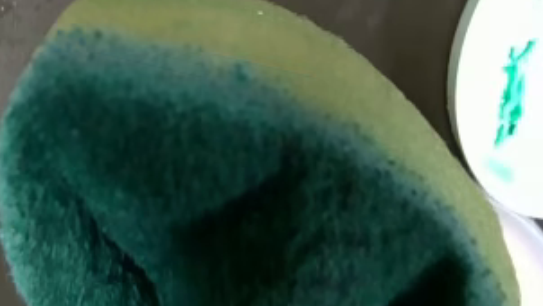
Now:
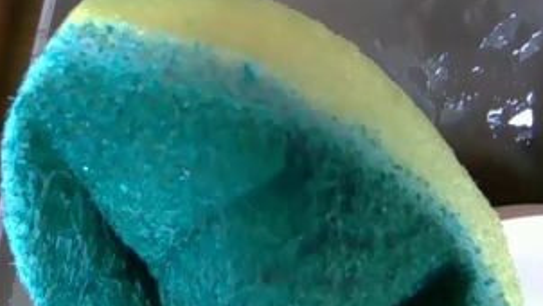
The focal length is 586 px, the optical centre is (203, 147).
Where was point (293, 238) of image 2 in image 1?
moved
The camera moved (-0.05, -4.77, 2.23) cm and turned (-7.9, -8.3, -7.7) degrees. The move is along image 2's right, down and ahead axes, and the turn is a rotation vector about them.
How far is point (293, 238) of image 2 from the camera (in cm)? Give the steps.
Same point in image 1: it moved, so can't triangulate
Estimated depth ~ 6.9 cm
